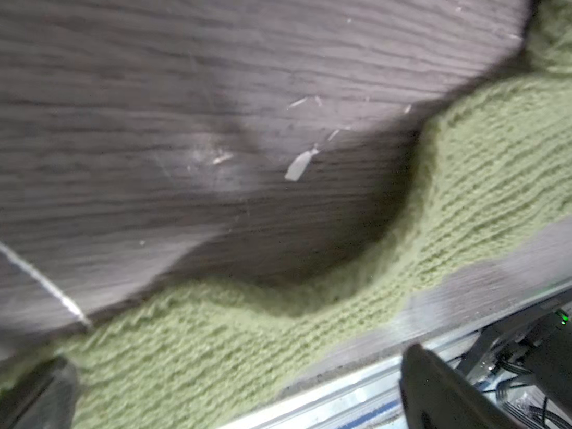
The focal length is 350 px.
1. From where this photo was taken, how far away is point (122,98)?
2.3 inches or so.
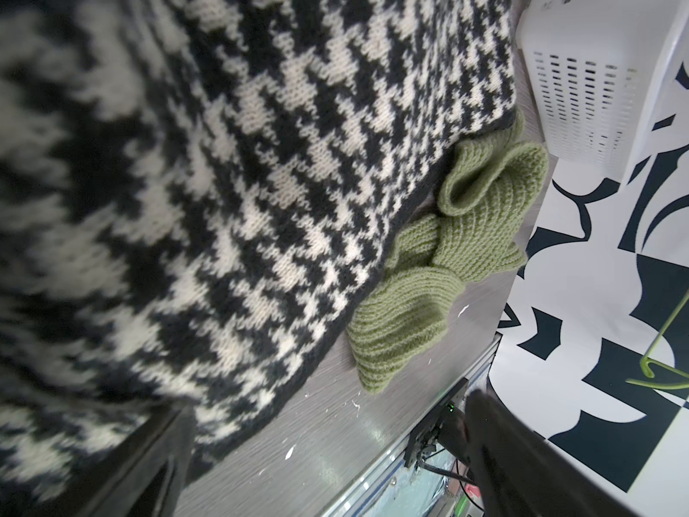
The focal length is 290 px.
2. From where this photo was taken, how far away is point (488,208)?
9.5 inches or so.
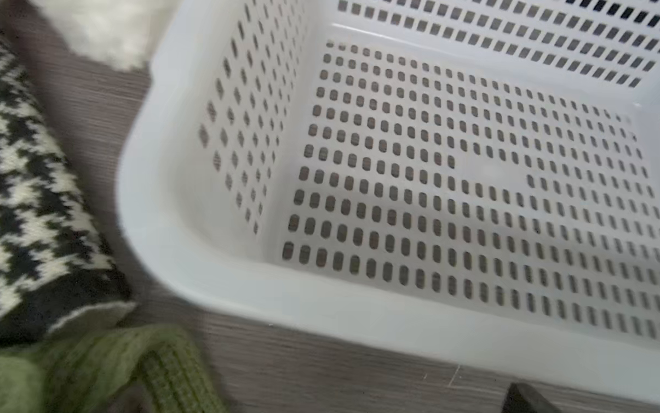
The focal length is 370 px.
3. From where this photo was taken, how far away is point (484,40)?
10.8 inches or so.
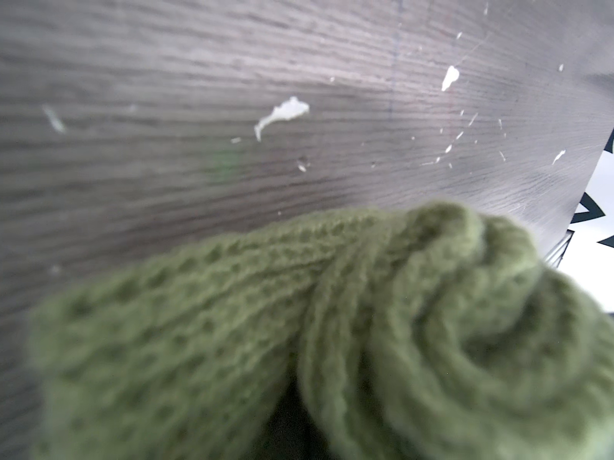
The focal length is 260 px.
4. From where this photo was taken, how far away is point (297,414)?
2.6 inches or so.
